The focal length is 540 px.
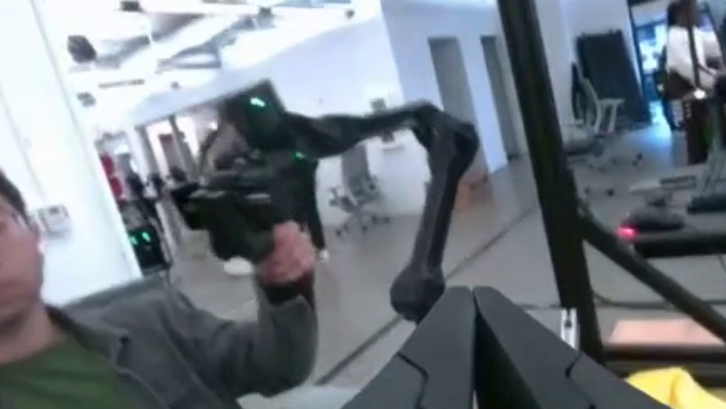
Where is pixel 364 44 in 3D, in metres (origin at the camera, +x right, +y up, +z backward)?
(0.033, 1.551, -5.279)

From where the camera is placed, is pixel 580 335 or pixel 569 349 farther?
pixel 580 335

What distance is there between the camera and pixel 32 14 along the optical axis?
8.522ft

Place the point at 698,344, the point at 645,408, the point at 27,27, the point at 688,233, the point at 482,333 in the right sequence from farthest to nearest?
the point at 27,27 > the point at 688,233 > the point at 698,344 > the point at 482,333 > the point at 645,408

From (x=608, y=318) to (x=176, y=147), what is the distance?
4.967 m

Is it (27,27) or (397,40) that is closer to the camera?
(27,27)

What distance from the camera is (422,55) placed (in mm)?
5374

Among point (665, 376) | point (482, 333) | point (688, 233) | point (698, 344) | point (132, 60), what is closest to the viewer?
point (482, 333)

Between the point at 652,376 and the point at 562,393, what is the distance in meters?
0.637

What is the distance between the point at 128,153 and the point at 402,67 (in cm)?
265.0

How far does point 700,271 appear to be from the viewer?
101.9 centimetres

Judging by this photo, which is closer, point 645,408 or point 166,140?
point 645,408

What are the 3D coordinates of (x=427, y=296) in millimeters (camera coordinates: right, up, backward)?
(109, -152, -882)

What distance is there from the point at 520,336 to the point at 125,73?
556.3 centimetres

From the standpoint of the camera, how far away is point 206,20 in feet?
16.842

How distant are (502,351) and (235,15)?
18.020 feet

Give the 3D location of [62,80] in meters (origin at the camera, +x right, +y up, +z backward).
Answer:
(-1.372, 0.570, -2.670)

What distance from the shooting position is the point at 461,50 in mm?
5462

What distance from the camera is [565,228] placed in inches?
27.11

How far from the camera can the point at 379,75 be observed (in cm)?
529.5

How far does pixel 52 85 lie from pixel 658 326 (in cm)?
273.2

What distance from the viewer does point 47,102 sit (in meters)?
2.616

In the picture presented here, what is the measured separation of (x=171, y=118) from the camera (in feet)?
17.062
